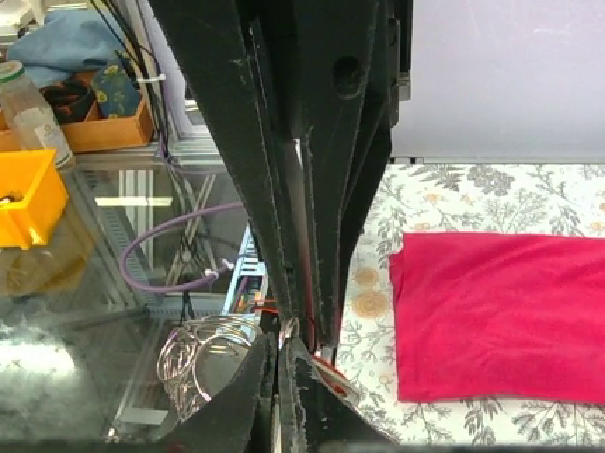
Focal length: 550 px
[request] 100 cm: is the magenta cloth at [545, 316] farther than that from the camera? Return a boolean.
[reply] false
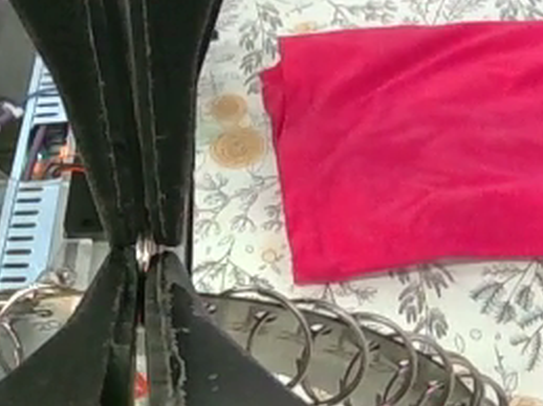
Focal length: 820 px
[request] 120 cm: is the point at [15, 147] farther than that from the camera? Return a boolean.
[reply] false
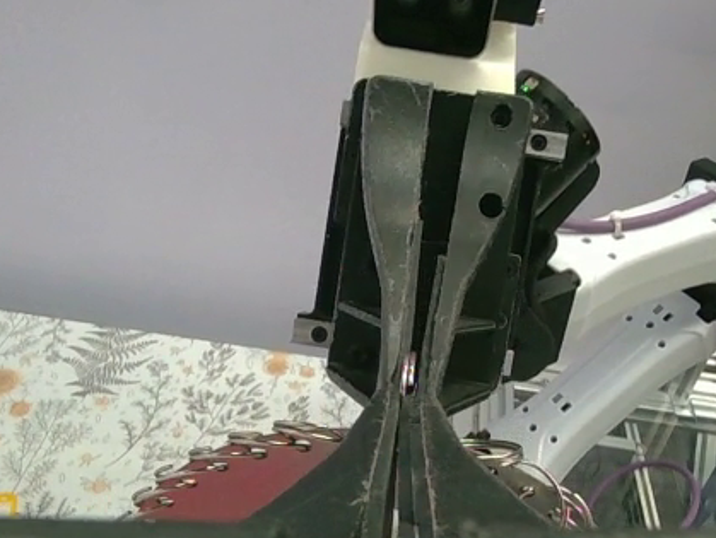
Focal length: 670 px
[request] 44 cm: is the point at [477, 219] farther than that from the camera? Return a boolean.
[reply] false
